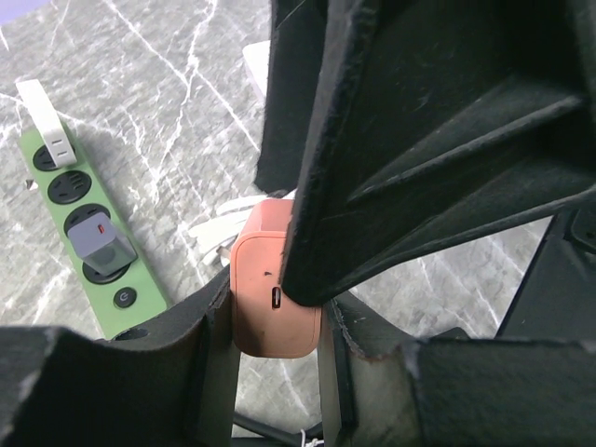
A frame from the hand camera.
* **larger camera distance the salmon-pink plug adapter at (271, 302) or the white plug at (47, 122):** The white plug
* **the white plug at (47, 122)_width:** 1.8 cm
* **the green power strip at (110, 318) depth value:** 25.7 cm
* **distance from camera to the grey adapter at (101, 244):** 24.5 cm
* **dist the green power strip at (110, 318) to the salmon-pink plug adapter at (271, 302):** 19.7 cm
